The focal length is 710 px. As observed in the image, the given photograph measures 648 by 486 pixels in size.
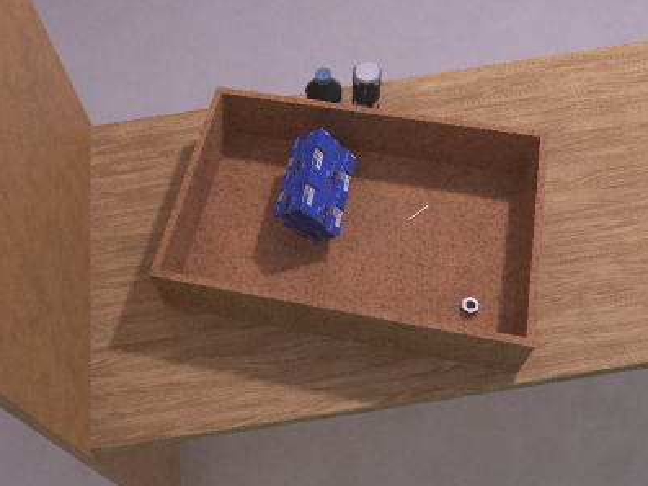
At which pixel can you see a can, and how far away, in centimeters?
(366, 85), 129.3 centimeters

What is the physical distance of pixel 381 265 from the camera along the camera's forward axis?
49.31 inches

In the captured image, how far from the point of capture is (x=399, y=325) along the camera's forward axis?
1086mm

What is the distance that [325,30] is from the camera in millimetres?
2577

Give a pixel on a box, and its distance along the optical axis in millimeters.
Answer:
(315, 186), 1212 millimeters

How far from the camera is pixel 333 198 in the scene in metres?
1.243

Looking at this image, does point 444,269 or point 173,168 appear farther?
point 173,168

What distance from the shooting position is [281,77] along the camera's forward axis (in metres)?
2.473

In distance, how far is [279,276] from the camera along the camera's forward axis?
1245 mm

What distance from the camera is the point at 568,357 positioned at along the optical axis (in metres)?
1.169

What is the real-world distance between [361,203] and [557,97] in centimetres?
46.4

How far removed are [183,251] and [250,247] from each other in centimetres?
12.1

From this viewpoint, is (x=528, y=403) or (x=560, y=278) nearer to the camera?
(x=560, y=278)

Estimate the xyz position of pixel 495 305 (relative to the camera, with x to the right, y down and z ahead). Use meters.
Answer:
(0.288, 0.106, 1.212)

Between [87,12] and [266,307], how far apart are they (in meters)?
1.994

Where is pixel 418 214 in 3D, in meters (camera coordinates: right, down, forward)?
(0.172, -0.052, 1.301)

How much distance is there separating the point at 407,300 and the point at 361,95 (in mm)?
395

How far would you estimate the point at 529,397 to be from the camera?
191.5 cm
